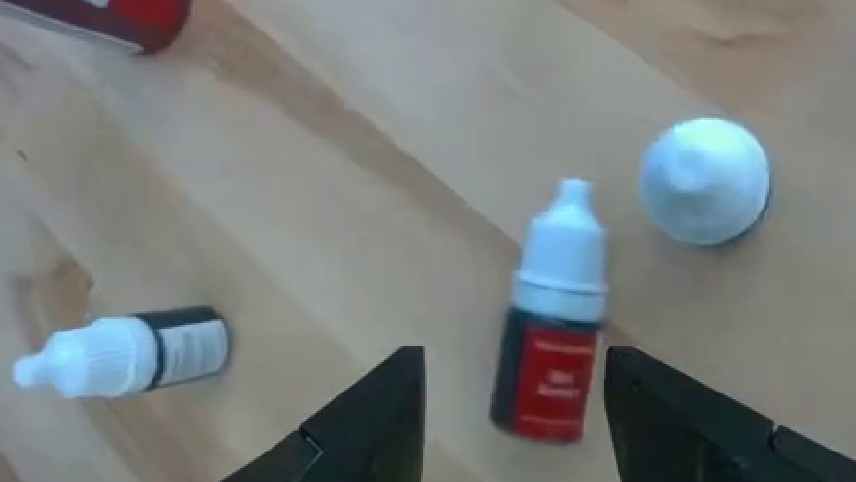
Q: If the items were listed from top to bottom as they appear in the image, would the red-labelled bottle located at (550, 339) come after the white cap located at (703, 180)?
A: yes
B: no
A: A
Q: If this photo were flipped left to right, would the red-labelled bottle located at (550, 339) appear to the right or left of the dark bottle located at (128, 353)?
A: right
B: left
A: B
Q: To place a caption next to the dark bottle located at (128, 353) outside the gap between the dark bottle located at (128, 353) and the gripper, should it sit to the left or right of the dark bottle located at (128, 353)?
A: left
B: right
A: A
